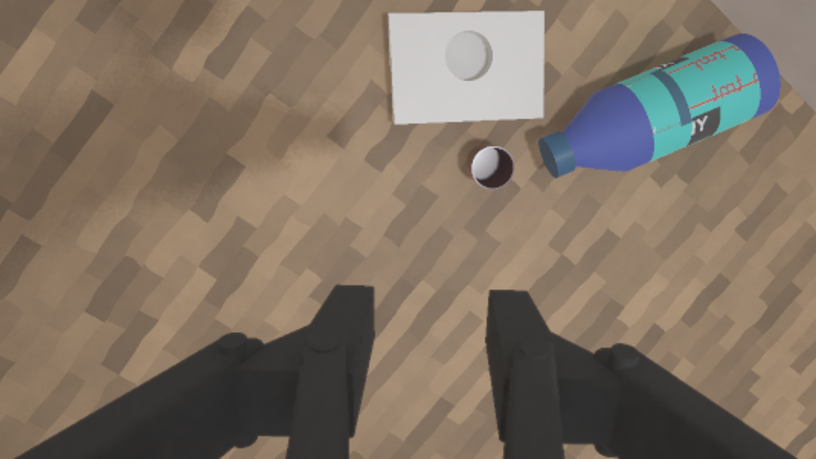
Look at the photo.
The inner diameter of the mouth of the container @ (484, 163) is 0.028 meters.
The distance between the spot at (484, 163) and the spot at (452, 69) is 0.071 meters.
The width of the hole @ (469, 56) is 0.033 meters.
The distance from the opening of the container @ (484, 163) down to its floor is 0.029 meters.
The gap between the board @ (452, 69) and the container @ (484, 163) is 0.017 meters.
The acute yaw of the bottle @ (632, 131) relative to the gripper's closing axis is 24°.
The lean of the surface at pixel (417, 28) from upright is 90°.
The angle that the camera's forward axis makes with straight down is 15°.
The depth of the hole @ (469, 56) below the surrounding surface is 0.013 meters.
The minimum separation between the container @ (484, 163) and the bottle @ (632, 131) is 0.023 meters.
